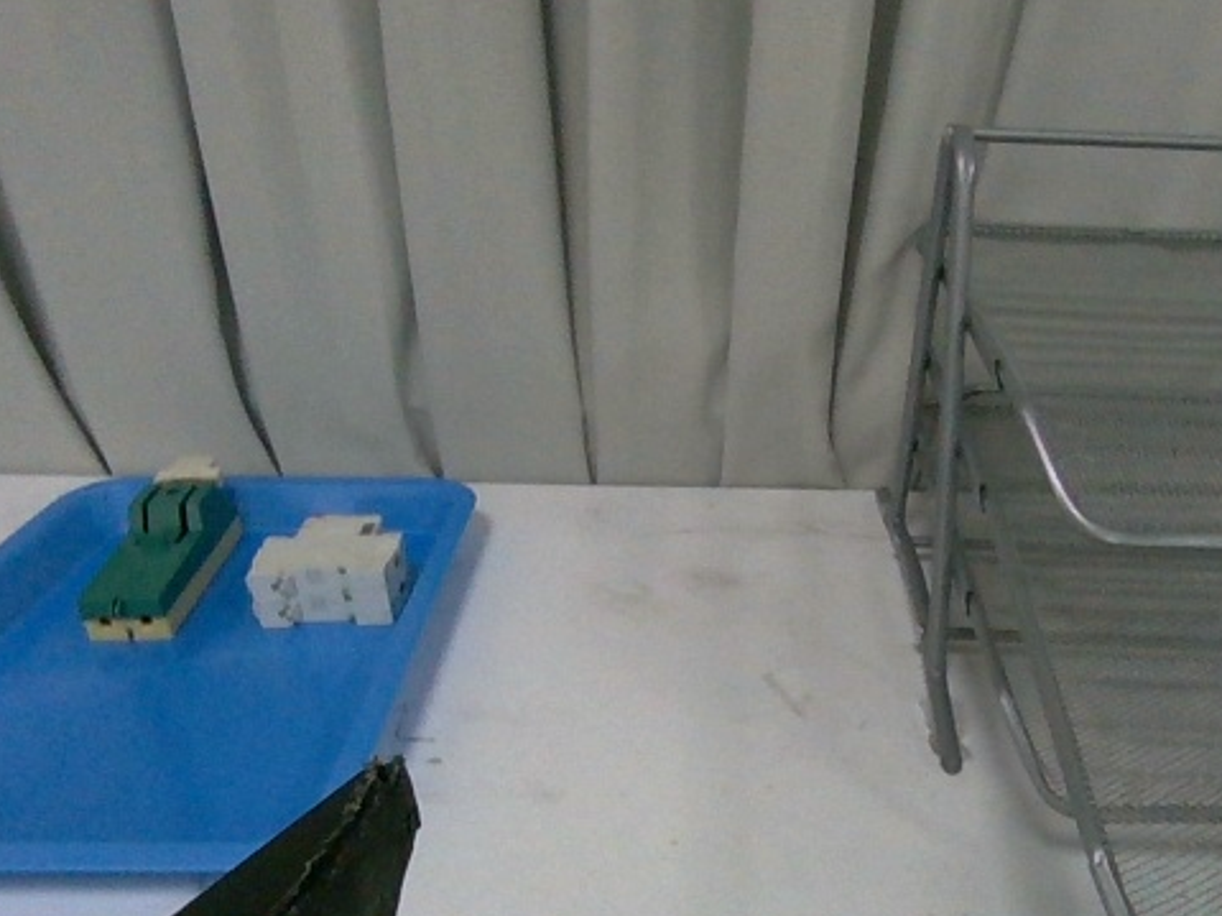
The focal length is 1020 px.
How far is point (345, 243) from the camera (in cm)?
61.8
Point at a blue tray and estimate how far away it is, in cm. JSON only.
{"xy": [93, 715], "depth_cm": 50.9}
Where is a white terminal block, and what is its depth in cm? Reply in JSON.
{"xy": [338, 570], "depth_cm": 54.7}
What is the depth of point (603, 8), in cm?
55.0
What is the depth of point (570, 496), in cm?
72.6
